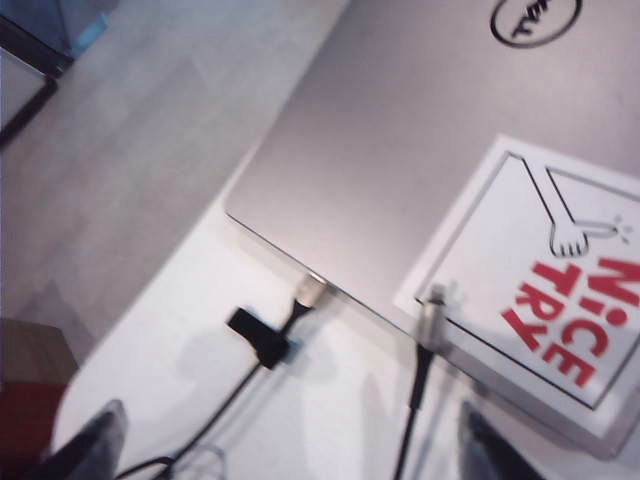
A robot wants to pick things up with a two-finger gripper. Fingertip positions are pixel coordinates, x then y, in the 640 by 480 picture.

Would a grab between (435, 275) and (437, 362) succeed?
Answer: No

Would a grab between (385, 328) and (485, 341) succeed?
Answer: Yes

